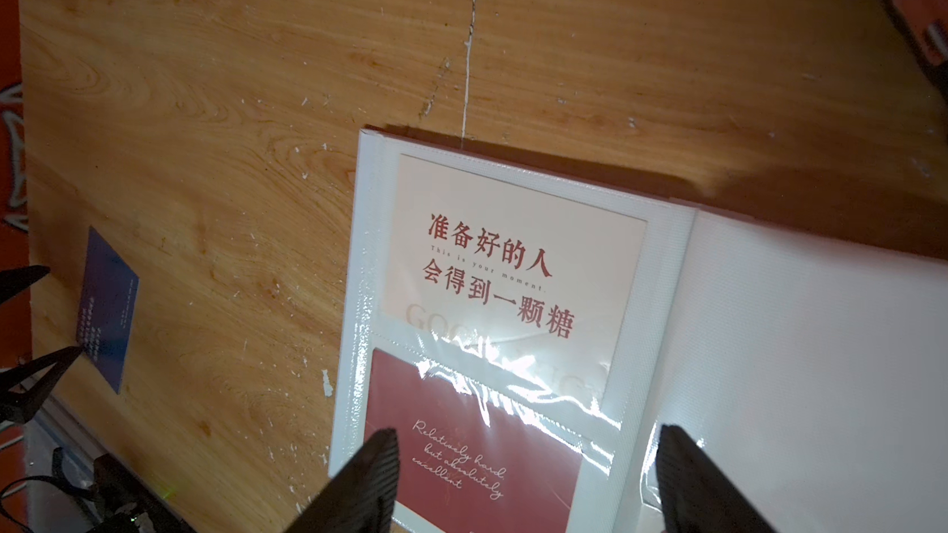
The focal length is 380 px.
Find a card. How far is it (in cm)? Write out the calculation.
Pixel: (490, 475)
Opposite edges: (369, 393), (566, 527)
Apparent span = sqrt((566 - 369)^2 + (527 - 393)^2) = 238 px
Physical span: about 14.6 cm
Distance from the camera = focal length * physical span / apparent span = 380 * 14.6 / 238 = 23.3 cm
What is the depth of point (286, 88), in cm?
27.2
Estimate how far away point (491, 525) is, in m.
0.227
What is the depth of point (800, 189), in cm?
15.9
